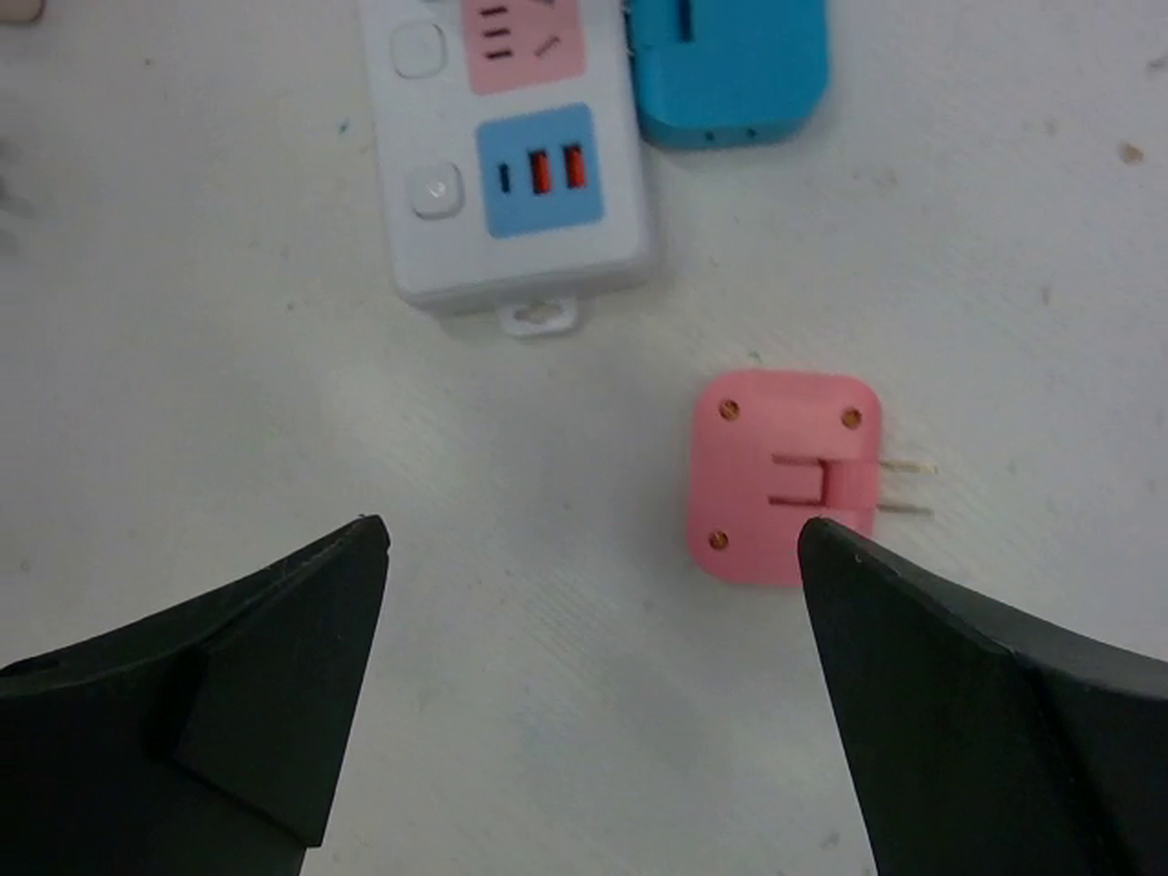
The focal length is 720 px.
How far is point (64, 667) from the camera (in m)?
0.074
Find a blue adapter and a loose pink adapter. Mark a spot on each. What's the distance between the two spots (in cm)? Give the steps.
Blue adapter: pixel (725, 68), depth ≈ 20.6 cm
Loose pink adapter: pixel (789, 479), depth ≈ 21.3 cm
Difference in the image plane ≈ 12.1 cm
Depth difference = 21.3 − 20.6 = 0.7 cm
Total distance = √(difference in the image plane² + depth difference²) = √(12.1² + 0.7²) = 12.1 cm
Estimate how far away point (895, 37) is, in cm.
21.8
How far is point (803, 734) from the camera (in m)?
0.233
